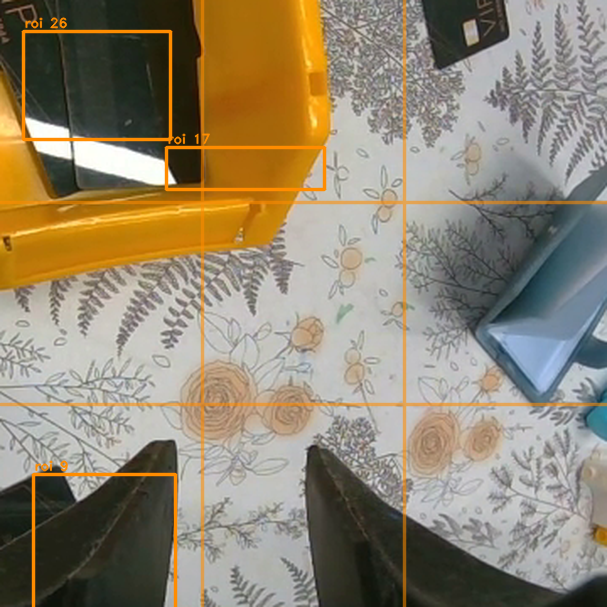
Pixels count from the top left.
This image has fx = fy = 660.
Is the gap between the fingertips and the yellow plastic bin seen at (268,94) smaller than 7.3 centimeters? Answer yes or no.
no
